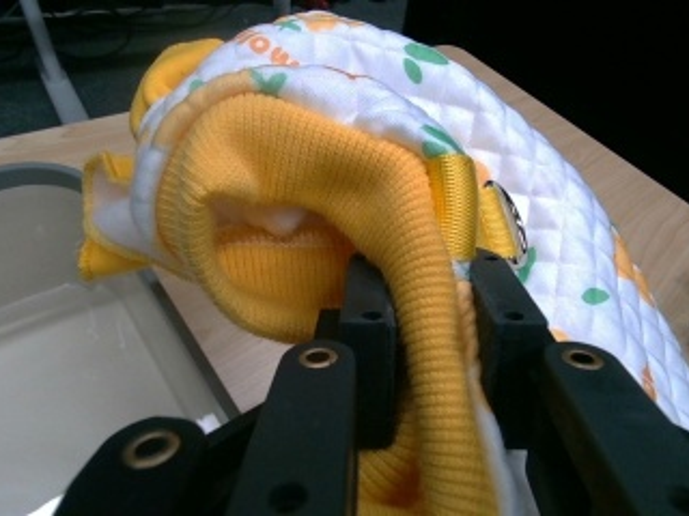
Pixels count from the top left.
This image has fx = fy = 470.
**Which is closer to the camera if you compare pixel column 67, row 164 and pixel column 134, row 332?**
pixel column 134, row 332

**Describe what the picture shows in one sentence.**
A black gripper holds the yellow ribbed edge of a white quilted fabric item with orange and green prints, above a wooden table beside a grey bin.

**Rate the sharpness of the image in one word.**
Soft

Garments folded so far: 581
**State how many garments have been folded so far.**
581 garments

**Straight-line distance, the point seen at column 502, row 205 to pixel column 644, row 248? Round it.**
36 cm

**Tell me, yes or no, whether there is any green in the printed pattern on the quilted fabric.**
Yes, the print includes green leaf-like shapes.

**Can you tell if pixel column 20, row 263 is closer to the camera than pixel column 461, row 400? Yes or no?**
no

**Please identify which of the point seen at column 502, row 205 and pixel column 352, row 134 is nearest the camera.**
pixel column 352, row 134

